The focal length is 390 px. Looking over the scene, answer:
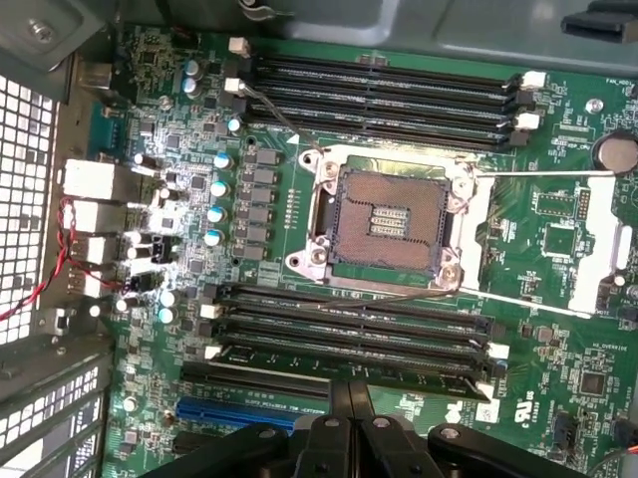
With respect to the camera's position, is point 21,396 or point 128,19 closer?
point 21,396

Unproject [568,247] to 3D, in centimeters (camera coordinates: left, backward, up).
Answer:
(-13.4, -20.8, -0.2)

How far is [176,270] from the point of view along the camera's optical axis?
8.64 inches

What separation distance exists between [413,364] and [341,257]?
0.233 ft

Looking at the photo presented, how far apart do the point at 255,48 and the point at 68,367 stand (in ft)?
0.61

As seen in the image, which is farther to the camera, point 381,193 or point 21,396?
point 381,193

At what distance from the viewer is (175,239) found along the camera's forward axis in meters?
0.22

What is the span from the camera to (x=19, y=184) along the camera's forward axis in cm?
16.7

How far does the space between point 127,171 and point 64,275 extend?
0.06m

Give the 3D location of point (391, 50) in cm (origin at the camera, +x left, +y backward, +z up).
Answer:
(-3.9, -21.1, 10.5)

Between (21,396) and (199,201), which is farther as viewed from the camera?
(199,201)

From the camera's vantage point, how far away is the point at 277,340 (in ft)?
0.71

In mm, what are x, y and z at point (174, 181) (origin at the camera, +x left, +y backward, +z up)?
(79, -217, 34)

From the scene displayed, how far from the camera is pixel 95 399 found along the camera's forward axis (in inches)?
8.32

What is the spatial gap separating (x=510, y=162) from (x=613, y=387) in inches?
5.27

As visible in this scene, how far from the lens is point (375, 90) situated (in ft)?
0.68

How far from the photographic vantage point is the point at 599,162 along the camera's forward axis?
203 mm

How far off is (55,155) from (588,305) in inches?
9.74

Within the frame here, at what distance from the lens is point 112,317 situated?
0.729 ft

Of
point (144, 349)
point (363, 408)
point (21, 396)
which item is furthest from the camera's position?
point (144, 349)

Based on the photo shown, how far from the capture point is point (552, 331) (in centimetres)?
20.9

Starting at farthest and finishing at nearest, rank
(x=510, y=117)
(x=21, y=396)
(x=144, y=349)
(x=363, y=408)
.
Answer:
(x=144, y=349) > (x=510, y=117) > (x=21, y=396) > (x=363, y=408)

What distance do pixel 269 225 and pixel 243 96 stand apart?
69mm
